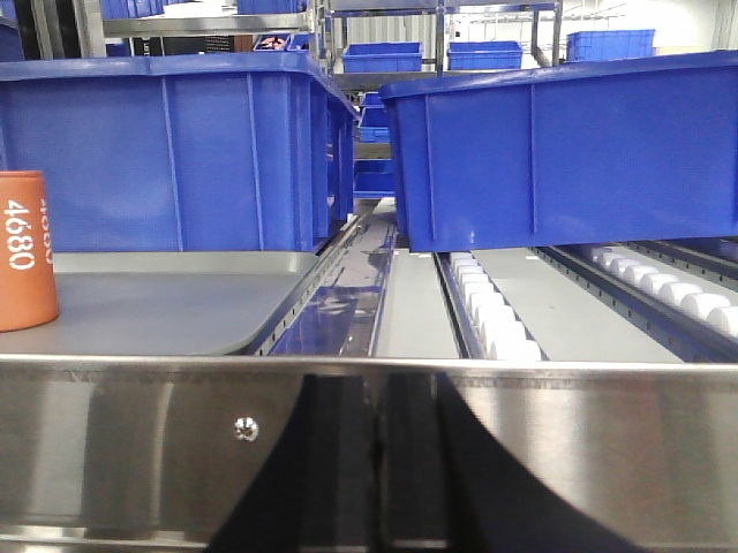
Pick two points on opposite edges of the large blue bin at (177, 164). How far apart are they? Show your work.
Real span ≈ 14.9 cm
Edge pixels: (177, 57), (177, 249)
Span in pixels = 249 - 57 = 192 px
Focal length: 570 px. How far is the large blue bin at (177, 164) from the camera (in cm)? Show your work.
Distance = focal length × real span / span in pixels = 570 × 14.9 / 192 = 44.2 cm
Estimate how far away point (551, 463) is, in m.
0.200
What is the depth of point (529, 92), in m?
0.538
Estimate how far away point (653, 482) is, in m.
0.200
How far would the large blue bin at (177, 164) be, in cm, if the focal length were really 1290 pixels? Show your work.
Distance = focal length × real span / span in pixels = 1290 × 14.9 / 192 = 100.1 cm
